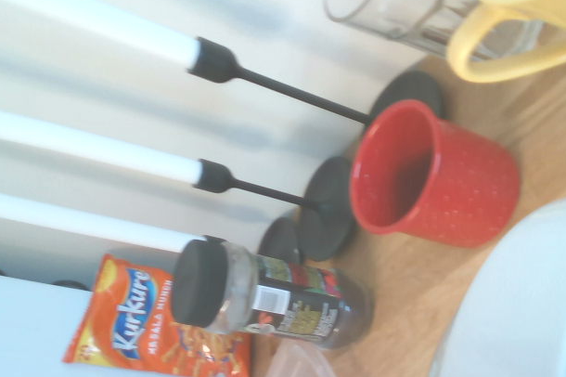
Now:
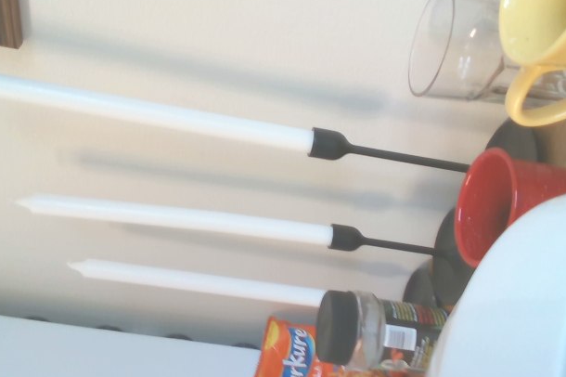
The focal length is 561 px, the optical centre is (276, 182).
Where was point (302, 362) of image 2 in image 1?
[141, 308]
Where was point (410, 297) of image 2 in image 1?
[268, 248]
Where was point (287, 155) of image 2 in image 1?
[155, 70]
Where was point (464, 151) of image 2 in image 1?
[356, 97]
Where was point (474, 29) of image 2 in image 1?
out of view
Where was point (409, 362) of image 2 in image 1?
[277, 326]
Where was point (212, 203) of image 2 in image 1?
[50, 116]
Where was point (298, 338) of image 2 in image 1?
[138, 281]
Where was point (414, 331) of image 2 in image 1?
[287, 293]
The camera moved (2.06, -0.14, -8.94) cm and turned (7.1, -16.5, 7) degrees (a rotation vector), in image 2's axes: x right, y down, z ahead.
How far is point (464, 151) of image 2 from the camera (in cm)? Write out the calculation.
In image 1: (356, 97)
Lens distortion: small
Without the rotation = (356, 97) rotated by (-7.1, 16.5, -7) degrees = (523, 143)
Disparity in x = 523 - 464 = 59 px
Pixels from centre = 523 - 276 = 247 px
Depth = (focal length * move right - pixels from centre * move ahead) / disparity = (561 * 2.06 - 247 * (-8.94)) / 59 = (1155.66 - (-2208.18)) / 59 = 3363.84 / 59 = 57.0 cm
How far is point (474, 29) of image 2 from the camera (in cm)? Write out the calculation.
In image 1: out of view, so can't triangulate
Depth ≈ 38.5 cm
